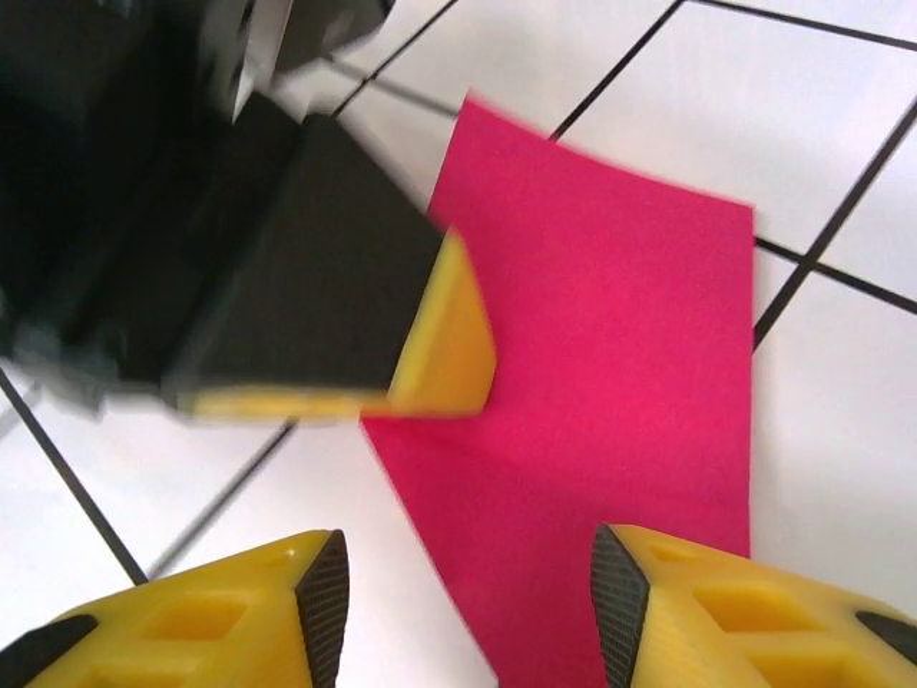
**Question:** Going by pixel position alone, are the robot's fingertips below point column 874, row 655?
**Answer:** No.

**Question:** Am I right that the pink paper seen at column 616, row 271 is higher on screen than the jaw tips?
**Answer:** Yes.

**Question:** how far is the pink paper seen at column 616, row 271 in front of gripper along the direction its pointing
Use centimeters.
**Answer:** 10.5 cm.

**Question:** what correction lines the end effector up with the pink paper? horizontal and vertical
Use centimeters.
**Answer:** 4.8 cm right, 1.4 cm up.

